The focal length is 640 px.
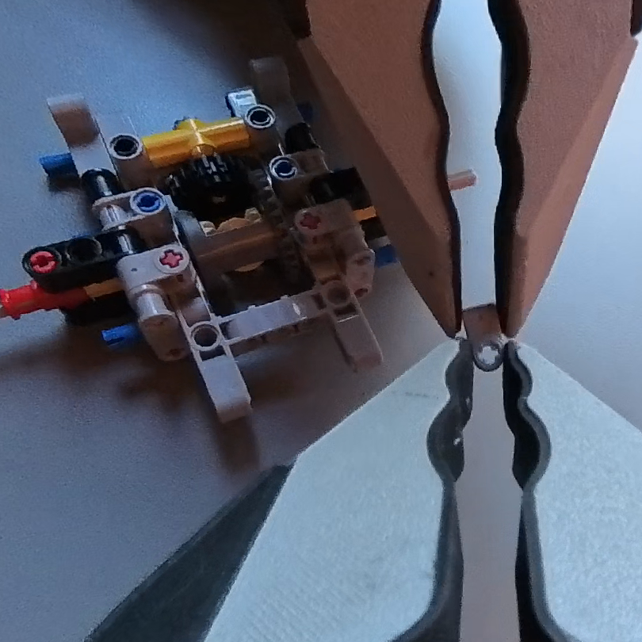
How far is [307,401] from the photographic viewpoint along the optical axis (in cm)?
17.2

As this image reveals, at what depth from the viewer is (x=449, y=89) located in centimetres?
22.2

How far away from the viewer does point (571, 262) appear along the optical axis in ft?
0.637

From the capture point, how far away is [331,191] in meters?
0.171

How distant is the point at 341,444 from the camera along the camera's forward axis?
102 millimetres
